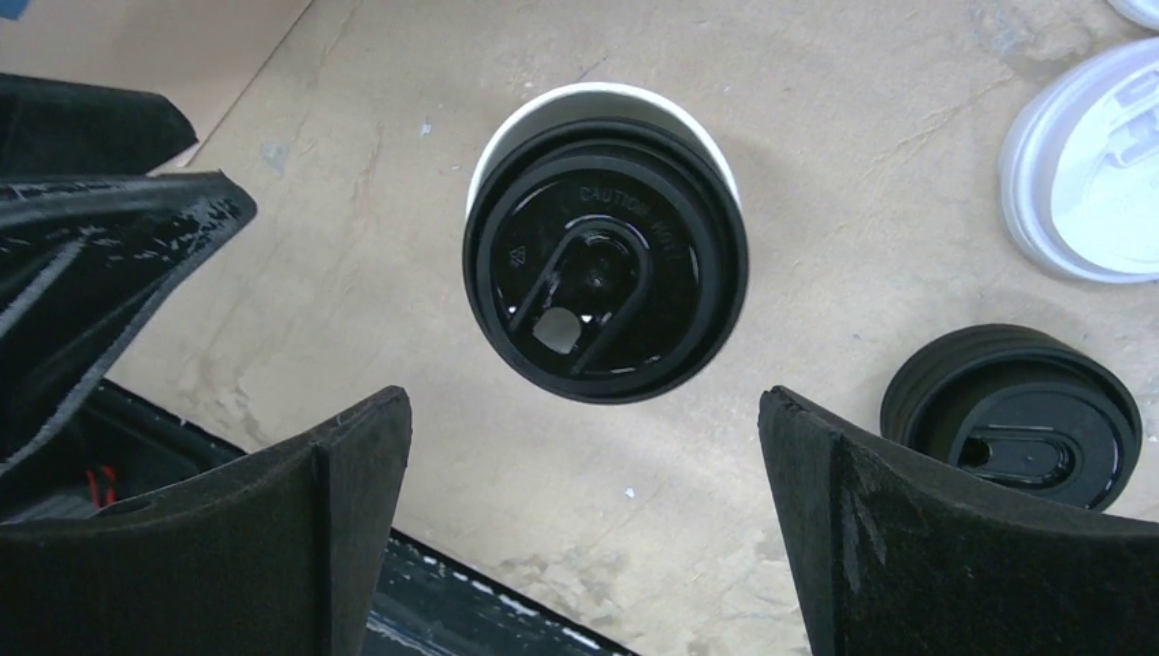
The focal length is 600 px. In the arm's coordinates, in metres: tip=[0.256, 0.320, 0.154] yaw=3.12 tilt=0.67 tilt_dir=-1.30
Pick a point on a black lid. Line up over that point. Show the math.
Black lid: pixel (606, 252)
Spot straight below the gripper: (607, 362)
Error right in the picture ≈ -0.001 m
Error up in the picture ≈ 0.033 m
Picture right, in the arm's axes = (cos(yaw), sin(yaw)) = (cos(3.12), sin(3.12)) = (-1.000, 0.022)
Picture up, in the arm's axes = (-sin(yaw), cos(yaw)) = (-0.022, -1.000)
Move = error right · picture right + error up · picture up = -0.001 · (-1.000, 0.022) + 0.033 · (-0.022, -1.000) = (0.000, -0.033) m
New position = tip + move = (0.256, 0.320) + (0.000, -0.033) = (0.256, 0.287) m
Distance to move = √(0.000² + (-0.033)²) = 0.033 m
Lined up to begin with (within 0.02 m)? 0.033 ≥ 0.02, so no
